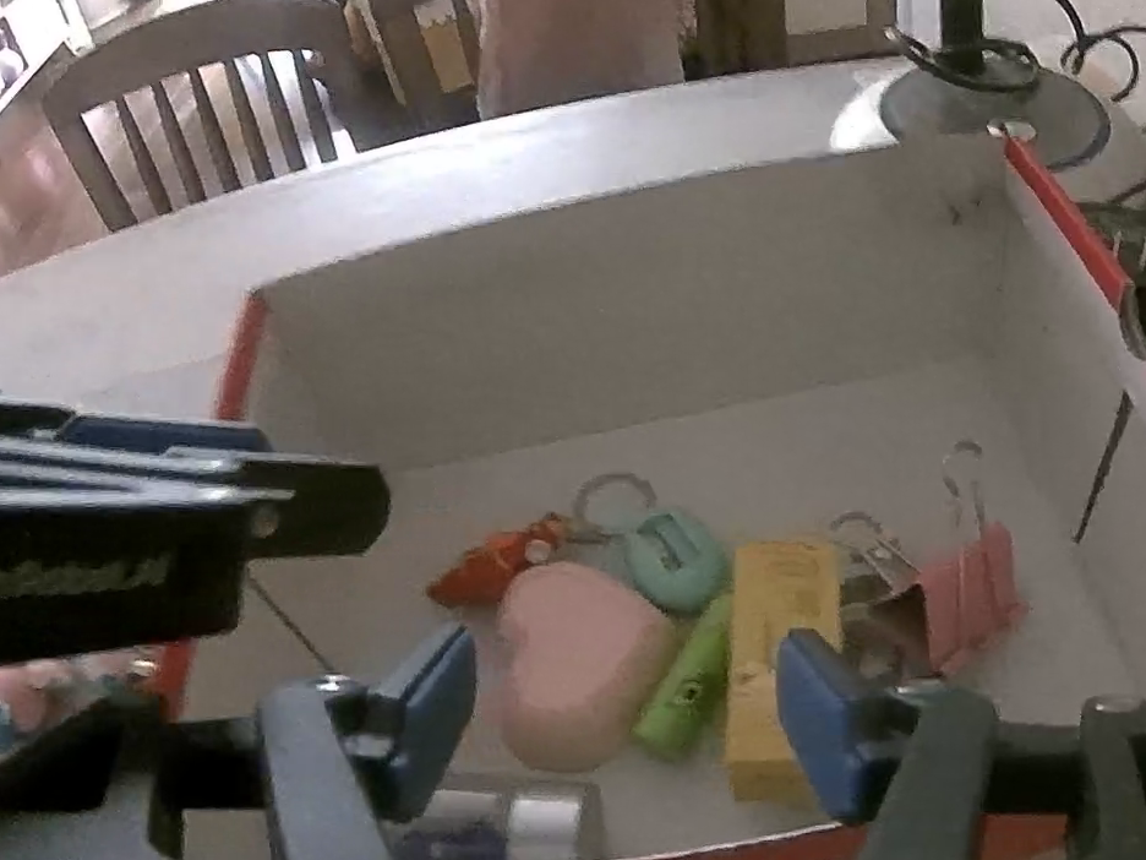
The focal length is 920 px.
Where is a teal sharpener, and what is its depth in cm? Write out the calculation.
Pixel: (675, 561)
Endpoints: (640, 592), (709, 529)
Span in the image = √((709 - 640)² + (592 - 529)²) = 93 px
Physical span ≈ 3.1 cm
Distance = focal length × physical span / span in the image = 920 × 3.1 / 93 = 30.7 cm
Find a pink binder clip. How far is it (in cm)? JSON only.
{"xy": [969, 580], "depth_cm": 25.6}
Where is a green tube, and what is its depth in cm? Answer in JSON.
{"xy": [693, 678], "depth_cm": 26.9}
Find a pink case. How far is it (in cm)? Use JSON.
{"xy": [577, 665], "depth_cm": 27.1}
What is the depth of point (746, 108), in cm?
51.9
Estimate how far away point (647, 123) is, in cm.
52.4
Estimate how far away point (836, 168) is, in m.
0.290
